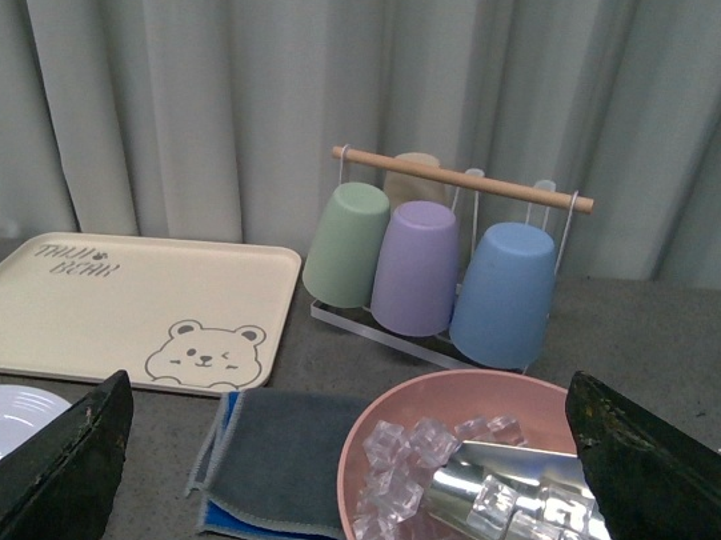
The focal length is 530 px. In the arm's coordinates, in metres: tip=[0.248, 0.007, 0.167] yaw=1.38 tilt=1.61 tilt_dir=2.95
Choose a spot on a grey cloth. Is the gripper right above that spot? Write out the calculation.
Grey cloth: at (265, 466)
Spot straight below the gripper: below the image
Error right in the image: about -0.038 m
Error up in the image: about 0.212 m
Image right, in the arm's axes = (cos(yaw), sin(yaw)) = (cos(1.38), sin(1.38)) = (0.190, 0.982)
Image up, in the arm's axes = (-sin(yaw), cos(yaw)) = (-0.982, 0.190)
Move = error right * image right + error up * image up = -0.038 * (0.190, 0.982) + 0.212 * (-0.982, 0.190) = (-0.215, 0.003) m
Target = tip + move = (0.248, 0.007) + (-0.215, 0.003) = (0.033, 0.010) m
Length of the move = sqrt((-0.215)^2 + 0.003^2) = 0.215 m
Lined up (within 0.02 m)? 0.215 >= 0.02, so no
